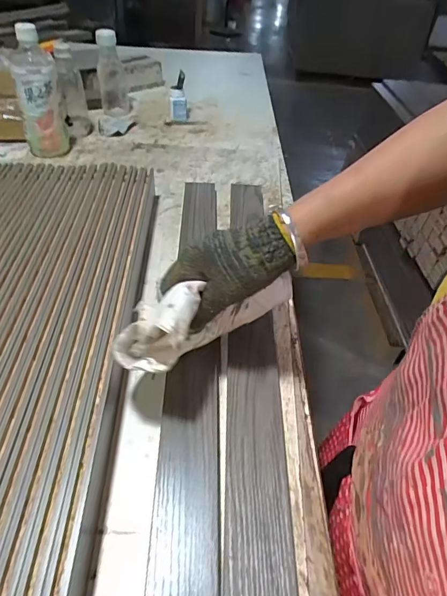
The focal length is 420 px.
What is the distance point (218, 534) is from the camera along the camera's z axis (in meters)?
0.313

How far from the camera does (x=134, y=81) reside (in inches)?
45.23

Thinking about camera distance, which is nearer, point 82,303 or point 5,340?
point 5,340

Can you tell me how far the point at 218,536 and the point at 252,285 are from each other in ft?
0.649

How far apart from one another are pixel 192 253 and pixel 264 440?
17.7cm

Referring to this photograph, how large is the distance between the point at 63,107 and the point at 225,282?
24.27 inches

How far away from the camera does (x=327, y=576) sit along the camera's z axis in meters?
0.314

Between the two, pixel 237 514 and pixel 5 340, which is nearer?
pixel 237 514

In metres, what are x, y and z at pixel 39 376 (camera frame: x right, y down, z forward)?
(-0.160, 0.068, 0.367)

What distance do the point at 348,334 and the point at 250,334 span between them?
1286 mm

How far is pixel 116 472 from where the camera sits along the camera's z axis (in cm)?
36.2

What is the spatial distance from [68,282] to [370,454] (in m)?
0.346

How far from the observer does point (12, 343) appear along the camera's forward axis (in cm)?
39.0

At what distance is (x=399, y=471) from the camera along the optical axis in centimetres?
21.8

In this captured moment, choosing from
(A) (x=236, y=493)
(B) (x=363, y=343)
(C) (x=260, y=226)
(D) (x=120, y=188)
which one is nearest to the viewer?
(A) (x=236, y=493)

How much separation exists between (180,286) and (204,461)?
151 millimetres

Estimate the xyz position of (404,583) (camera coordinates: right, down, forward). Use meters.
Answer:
(0.088, 0.138, 0.204)

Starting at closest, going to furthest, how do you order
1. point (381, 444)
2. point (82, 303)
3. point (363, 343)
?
point (381, 444), point (82, 303), point (363, 343)

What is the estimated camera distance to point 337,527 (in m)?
0.379

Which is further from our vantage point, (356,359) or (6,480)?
(356,359)

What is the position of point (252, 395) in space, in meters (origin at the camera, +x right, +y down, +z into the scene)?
(0.028, 0.093, 0.401)

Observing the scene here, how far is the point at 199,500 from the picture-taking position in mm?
331

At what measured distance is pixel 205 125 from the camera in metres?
0.980
